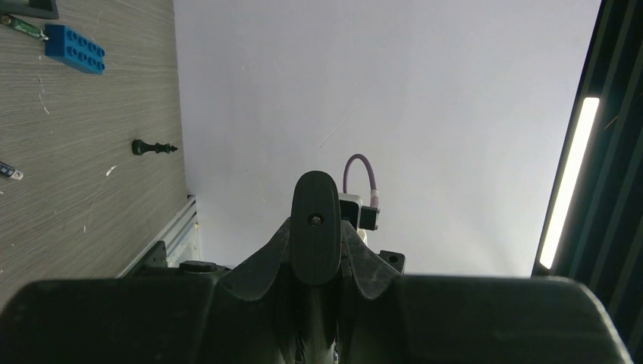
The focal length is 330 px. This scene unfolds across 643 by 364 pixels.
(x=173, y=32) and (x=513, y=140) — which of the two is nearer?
(x=173, y=32)

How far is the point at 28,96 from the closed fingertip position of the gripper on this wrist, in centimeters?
33.4

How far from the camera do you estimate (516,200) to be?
85.5 centimetres

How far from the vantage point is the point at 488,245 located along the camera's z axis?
0.89 metres

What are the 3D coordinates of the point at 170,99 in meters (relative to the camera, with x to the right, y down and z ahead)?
(-0.299, -0.165, 0.644)

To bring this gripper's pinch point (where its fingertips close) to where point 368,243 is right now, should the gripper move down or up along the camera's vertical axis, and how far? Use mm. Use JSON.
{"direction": "down", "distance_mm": 141}

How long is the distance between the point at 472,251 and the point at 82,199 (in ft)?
2.88

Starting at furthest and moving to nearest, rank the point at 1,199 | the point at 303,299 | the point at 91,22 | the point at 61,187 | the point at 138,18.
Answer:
the point at 138,18, the point at 91,22, the point at 61,187, the point at 1,199, the point at 303,299

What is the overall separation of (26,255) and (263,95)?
517 mm

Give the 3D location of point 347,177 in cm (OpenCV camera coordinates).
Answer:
(6.4, -1.3, 80.5)

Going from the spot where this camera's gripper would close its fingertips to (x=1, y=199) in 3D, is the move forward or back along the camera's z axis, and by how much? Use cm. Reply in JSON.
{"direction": "forward", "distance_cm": 13.4}

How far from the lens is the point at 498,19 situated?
0.72 metres

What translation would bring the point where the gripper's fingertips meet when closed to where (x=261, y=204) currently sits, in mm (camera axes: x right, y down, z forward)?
(-145, 34, 656)

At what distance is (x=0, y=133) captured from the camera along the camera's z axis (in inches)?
11.09

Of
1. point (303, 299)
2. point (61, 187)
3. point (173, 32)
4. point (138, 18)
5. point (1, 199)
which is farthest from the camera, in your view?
point (173, 32)

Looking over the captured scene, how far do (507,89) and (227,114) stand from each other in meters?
0.65

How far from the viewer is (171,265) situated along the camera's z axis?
2.158ft

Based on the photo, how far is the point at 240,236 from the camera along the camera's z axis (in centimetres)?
82.7

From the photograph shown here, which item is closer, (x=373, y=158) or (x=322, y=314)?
(x=322, y=314)

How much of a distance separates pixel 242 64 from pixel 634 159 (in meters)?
2.18

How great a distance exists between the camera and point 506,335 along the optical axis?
0.03 metres

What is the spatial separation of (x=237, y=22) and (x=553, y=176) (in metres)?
0.85

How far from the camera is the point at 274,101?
73.4 centimetres

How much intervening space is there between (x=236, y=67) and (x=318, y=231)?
692 millimetres

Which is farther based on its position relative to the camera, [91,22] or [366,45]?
[366,45]

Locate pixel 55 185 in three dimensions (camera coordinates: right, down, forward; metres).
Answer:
(-0.285, 0.003, 0.347)

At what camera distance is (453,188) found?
2.723 feet
